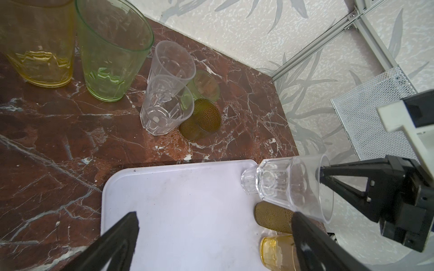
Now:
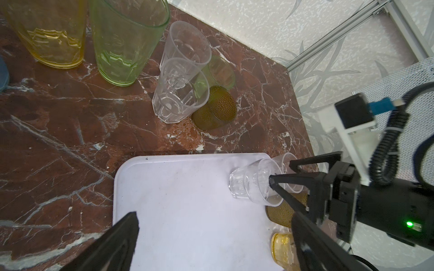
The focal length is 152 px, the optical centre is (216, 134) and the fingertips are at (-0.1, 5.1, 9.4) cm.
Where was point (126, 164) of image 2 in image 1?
[114, 177]
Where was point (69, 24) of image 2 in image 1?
[58, 45]
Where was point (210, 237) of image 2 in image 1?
[198, 244]
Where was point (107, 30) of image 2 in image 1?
[95, 49]
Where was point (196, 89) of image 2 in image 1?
[182, 102]
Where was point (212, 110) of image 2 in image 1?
[197, 122]
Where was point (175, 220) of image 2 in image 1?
[163, 229]
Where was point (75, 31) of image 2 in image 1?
[65, 52]
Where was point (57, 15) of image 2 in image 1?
[46, 37]
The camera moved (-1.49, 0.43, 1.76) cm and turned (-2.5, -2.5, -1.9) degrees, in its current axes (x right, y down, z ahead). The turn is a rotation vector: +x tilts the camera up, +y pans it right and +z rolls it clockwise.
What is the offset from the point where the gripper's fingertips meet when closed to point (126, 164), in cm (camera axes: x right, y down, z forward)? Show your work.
Same point in image 1: (114, 177)
Lens distortion: small
Without the rotation = (114, 177) rotated by (2.5, 2.5, 1.9) degrees = (123, 166)
Shift in x = 123 − 126 = -3 px, too small to triangulate
Estimated depth ≈ 22.9 cm
Right of the camera ≈ -13.5 cm
Down from the camera ≈ 4.2 cm
Offset = (right, down, depth) − fingertips = (-13.5, 4.2, 22.9) − (-0.1, 5.1, 9.4) = (-13.4, -0.9, 13.5) cm
If I closed now, would that point be between the fingertips? no
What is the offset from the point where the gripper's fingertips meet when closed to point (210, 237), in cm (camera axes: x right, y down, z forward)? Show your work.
Same point in image 1: (198, 244)
Lens distortion: small
Without the rotation = (198, 244) rotated by (2.5, 2.5, 1.9) degrees = (202, 233)
Shift in x = 202 − 210 = -8 px, too small to triangulate
Estimated depth ≈ 28.1 cm
Right of the camera ≈ -1.1 cm
Down from the camera ≈ 17.7 cm
Offset = (right, down, depth) − fingertips = (-1.1, 17.7, 28.1) − (-0.1, 5.1, 9.4) = (-1.0, 12.6, 18.7) cm
If I closed now, would that point be between the fingertips? no
